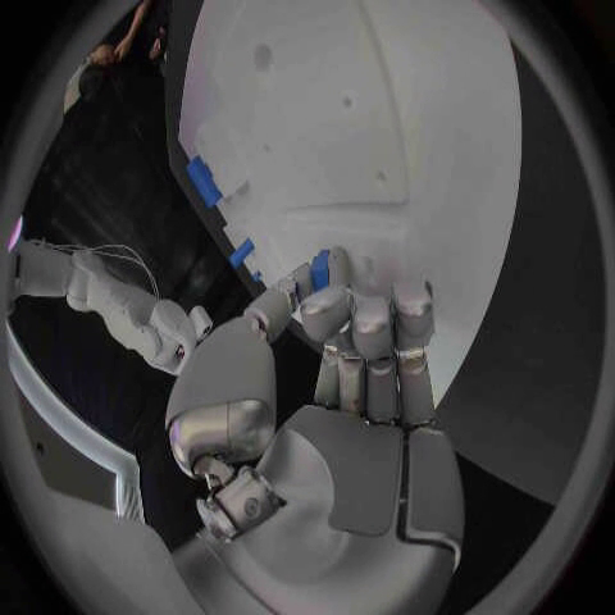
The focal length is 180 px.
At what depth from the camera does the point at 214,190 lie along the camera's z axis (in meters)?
0.20

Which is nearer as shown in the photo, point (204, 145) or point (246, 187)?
point (204, 145)

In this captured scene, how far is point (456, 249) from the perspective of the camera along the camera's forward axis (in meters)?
0.07

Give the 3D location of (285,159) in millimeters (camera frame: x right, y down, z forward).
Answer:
(-17, -79, 101)

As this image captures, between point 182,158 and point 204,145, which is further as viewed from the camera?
point 182,158

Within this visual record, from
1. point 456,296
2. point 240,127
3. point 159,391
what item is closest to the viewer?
point 456,296

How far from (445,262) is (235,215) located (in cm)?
28.2

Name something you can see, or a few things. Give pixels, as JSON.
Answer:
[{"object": "board", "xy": [386, 104]}]

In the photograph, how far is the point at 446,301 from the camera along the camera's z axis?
3.59 inches

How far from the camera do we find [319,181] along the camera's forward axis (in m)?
0.10

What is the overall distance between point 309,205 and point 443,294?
10.2cm

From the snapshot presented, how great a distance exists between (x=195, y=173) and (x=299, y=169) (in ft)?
0.58

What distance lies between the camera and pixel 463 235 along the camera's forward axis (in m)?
0.06

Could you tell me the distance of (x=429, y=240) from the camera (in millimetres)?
78

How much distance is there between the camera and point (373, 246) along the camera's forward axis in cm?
10.0

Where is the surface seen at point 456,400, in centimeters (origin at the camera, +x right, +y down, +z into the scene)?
(17.0, 8.7, 14.7)

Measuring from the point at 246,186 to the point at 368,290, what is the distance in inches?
6.11

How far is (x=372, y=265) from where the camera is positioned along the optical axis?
0.11 meters
